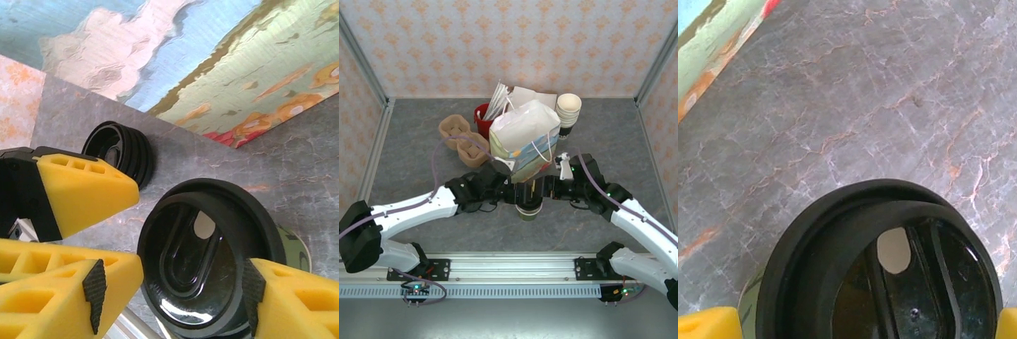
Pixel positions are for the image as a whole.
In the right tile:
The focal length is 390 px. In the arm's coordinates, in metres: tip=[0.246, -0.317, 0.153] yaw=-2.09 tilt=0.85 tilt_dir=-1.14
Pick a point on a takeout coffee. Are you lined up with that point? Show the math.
Takeout coffee: at (883, 309)
Where the gripper would land if lowered straight down: (835, 318)
Gap right in the picture ≈ 0.016 m
Gap up in the picture ≈ 0.001 m
Picture right, in the arm's axes = (cos(yaw), sin(yaw)) = (cos(-2.09), sin(-2.09)) = (-0.496, -0.868)
Picture up, in the arm's axes = (-sin(yaw), cos(yaw)) = (0.868, -0.496)
Move = gap right · picture right + gap up · picture up = 0.016 · (-0.496, -0.868) + 0.001 · (0.868, -0.496) = (-0.007, -0.014) m
Target = tip + move = (0.246, -0.317) + (-0.007, -0.014) = (0.239, -0.331) m
Distance to move = √((-0.007)² + (-0.014)²) = 0.016 m
Lined up (within 0.02 m)? 0.016 < 0.02, so yes
